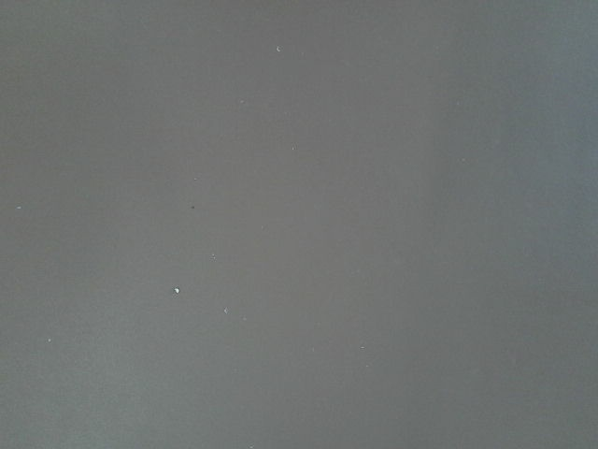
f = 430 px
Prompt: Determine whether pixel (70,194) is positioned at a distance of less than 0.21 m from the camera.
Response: No

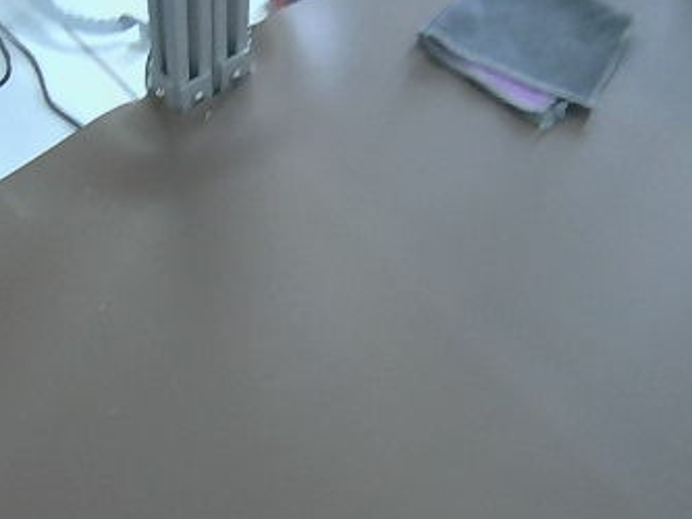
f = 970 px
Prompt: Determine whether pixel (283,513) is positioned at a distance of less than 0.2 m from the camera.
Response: No

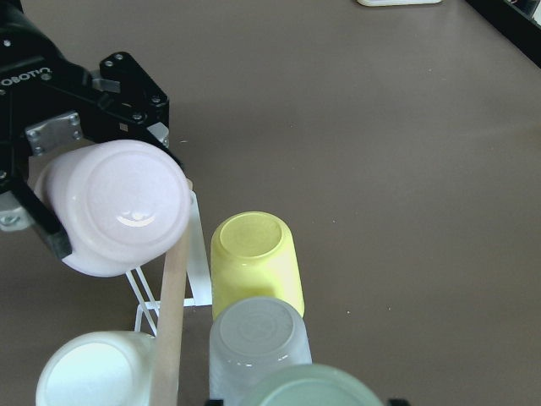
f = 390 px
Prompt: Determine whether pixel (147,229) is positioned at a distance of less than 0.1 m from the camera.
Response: No

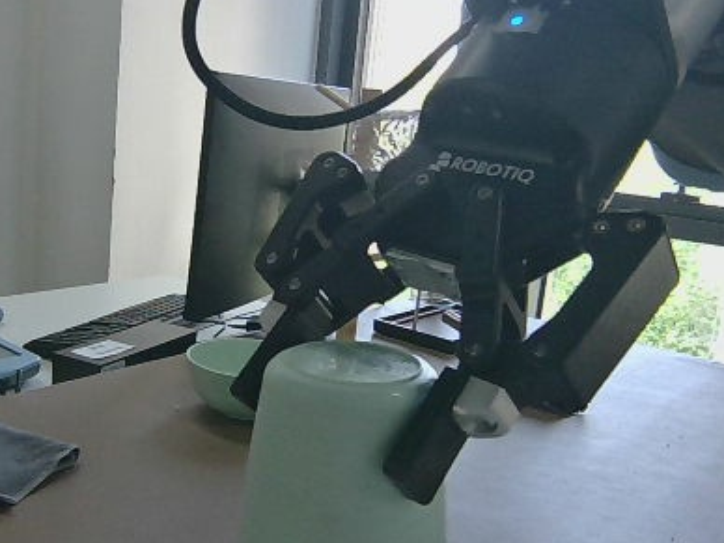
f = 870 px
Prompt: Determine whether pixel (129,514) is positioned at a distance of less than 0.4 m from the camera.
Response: No

